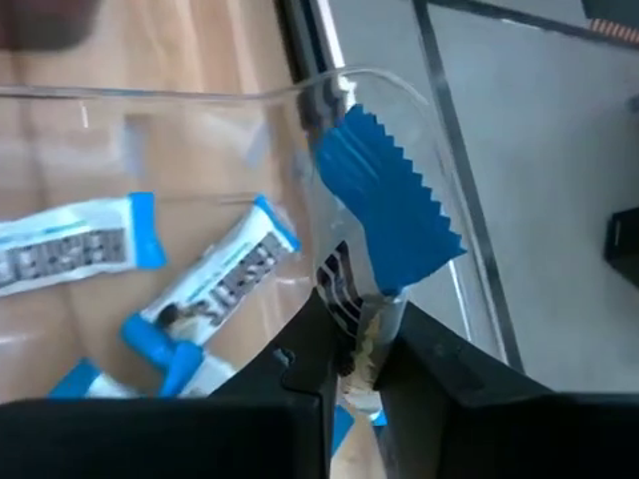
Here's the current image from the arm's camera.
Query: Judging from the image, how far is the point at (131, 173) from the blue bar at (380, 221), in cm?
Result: 17.0
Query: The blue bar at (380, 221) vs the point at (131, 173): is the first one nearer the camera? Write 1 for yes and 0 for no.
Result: 1
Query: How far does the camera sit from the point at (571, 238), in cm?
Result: 173.2
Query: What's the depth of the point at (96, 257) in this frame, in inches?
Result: 7.0
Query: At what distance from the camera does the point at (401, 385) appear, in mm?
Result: 84
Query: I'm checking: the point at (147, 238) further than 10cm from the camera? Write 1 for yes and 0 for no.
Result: 1
